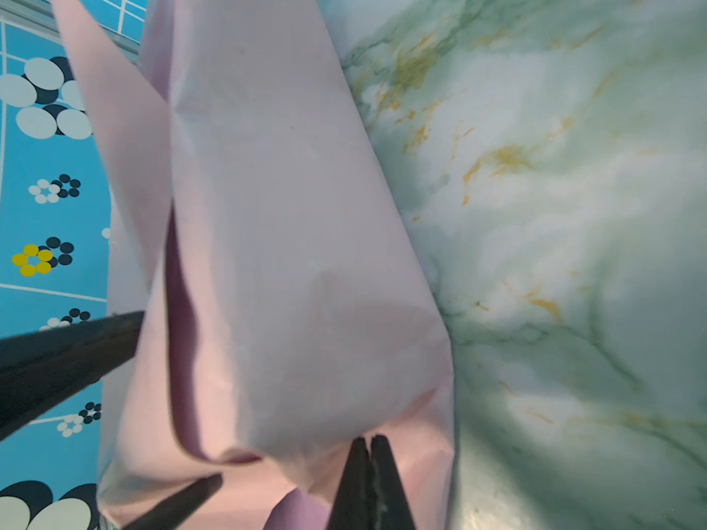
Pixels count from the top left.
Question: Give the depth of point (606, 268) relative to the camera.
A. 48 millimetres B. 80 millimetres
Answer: B. 80 millimetres

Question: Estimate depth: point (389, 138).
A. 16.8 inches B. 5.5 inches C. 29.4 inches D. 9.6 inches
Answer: B. 5.5 inches

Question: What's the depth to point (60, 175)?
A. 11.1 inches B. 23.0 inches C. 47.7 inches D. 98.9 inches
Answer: B. 23.0 inches

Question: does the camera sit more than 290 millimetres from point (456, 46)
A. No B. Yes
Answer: A. No

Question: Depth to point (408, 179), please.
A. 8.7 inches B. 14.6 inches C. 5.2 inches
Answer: C. 5.2 inches

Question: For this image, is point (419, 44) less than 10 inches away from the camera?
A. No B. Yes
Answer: B. Yes

